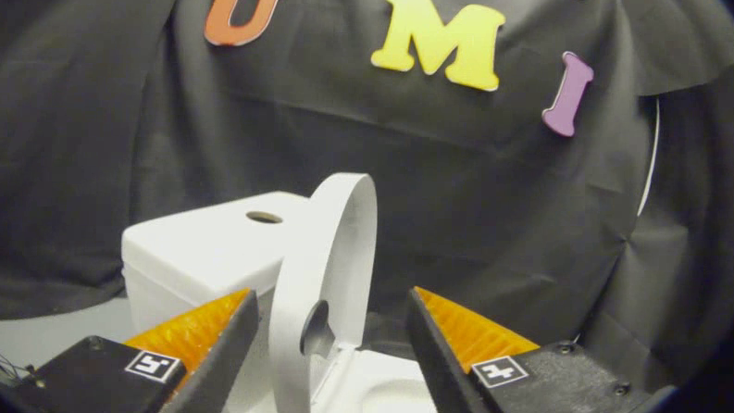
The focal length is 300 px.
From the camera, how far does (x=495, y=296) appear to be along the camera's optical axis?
69.8 cm

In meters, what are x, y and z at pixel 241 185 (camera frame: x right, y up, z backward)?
(-0.316, 0.056, -0.705)

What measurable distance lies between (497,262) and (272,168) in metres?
0.625

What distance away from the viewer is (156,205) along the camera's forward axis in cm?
70.7

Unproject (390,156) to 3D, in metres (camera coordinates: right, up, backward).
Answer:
(0.054, 0.129, -0.672)

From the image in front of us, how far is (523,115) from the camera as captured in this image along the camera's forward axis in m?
0.619

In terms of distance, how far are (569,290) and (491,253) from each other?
0.301 meters

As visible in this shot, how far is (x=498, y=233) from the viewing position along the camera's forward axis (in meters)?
0.680

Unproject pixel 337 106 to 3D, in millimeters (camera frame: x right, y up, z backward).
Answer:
(-67, 264, -657)

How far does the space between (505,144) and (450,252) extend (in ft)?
1.057

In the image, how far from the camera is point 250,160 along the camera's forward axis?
703 millimetres

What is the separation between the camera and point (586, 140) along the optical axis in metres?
0.607

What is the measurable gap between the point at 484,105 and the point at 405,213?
349 mm

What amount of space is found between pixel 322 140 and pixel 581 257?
30.70 inches

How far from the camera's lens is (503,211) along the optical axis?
66.8 centimetres

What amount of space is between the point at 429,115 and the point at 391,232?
324 millimetres

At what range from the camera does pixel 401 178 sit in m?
0.679

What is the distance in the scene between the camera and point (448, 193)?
676 millimetres
